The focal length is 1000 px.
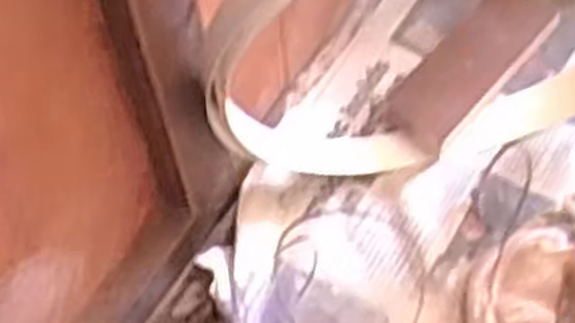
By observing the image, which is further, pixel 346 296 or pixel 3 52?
pixel 346 296

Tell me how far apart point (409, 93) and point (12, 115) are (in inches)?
11.52

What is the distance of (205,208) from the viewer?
0.597 metres

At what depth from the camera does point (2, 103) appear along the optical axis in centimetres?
43.1

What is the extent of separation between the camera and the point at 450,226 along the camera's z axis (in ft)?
2.038

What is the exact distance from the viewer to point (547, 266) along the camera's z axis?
0.582 m

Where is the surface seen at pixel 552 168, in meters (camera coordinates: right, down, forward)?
(0.174, 0.005, 0.642)

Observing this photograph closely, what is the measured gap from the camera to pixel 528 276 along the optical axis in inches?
22.85

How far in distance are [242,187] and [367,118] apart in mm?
101

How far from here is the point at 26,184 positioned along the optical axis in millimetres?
472

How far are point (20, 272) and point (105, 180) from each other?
0.209 feet

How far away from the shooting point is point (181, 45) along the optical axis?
19.45 inches

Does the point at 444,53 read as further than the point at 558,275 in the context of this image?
Yes

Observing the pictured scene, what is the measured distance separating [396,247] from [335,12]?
7.23 inches

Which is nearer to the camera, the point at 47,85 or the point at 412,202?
the point at 47,85

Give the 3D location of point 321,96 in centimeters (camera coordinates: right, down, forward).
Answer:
(2.4, -4.4, 68.2)

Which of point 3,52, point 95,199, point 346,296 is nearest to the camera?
point 3,52

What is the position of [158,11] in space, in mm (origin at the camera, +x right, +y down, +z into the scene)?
(-58, -68, 462)

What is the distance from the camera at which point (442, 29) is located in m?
0.698

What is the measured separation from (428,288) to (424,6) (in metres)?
0.219

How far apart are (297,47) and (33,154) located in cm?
25.3

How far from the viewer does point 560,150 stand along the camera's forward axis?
0.646 metres

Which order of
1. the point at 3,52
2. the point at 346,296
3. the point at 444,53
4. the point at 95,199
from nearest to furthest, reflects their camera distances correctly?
the point at 3,52
the point at 95,199
the point at 346,296
the point at 444,53
